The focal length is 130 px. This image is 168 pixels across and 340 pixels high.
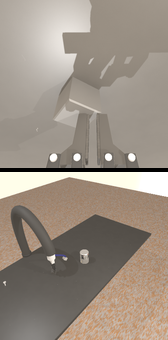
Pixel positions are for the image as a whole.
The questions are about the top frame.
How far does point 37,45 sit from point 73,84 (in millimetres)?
46

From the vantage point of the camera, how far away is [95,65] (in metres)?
0.128

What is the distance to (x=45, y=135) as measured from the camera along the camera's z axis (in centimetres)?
20.8

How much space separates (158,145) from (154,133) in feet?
0.137

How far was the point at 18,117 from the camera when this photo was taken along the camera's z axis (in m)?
0.181

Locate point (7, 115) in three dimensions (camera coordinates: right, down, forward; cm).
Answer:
(-9.8, 4.0, 18.0)

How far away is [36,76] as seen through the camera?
13.9 cm

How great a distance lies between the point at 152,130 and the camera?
19.6 cm

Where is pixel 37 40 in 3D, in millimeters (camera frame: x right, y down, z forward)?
(-39, -36, 116)

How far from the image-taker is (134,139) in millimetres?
211

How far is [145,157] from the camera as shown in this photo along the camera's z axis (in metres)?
0.254

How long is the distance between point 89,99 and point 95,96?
10mm

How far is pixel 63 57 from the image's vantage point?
0.125 meters

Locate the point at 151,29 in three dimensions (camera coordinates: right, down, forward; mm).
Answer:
(55, -44, 105)

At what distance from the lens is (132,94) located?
15.1 cm
